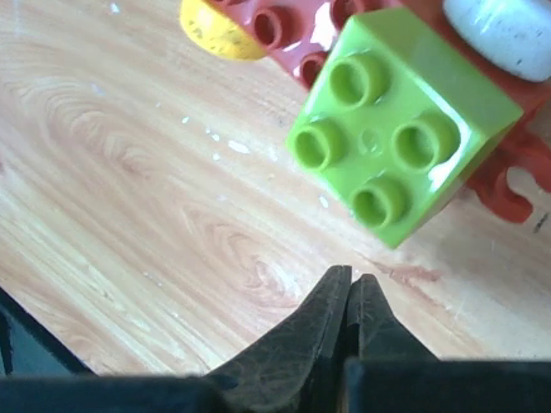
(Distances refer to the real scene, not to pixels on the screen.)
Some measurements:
Please estimate how far the point at (485, 392) lies from the point at (42, 219).
about 32.4 centimeters

Please give distance of the point at (207, 0) from the point at (96, 251).
about 18.6 centimeters

The point at (485, 392) or the point at (385, 312), which one's closer?
the point at (485, 392)

between the point at (96, 251) and the point at (388, 158) which is further from camera
the point at (96, 251)

Relative to the camera, is the point at (207, 0) nearer than the point at (42, 219)? Return a boolean.
true

Give the depth of the point at (333, 141) relative to the camera.
about 9.9 centimeters

